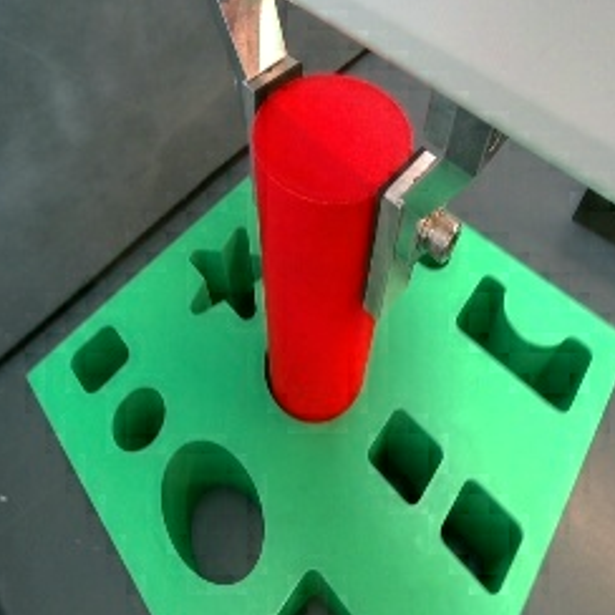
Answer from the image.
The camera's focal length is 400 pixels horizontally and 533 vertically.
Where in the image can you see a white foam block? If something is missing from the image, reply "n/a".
n/a
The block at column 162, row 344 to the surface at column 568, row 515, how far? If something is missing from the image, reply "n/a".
about 23.5 cm
